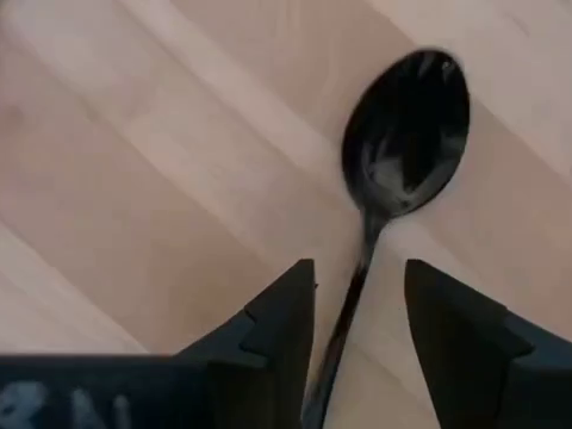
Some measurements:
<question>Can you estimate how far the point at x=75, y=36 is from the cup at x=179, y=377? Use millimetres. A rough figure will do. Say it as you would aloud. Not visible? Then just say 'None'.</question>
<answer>None</answer>
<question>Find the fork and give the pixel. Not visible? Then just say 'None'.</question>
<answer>None</answer>
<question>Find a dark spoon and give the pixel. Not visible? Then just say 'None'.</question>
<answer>x=404, y=125</answer>
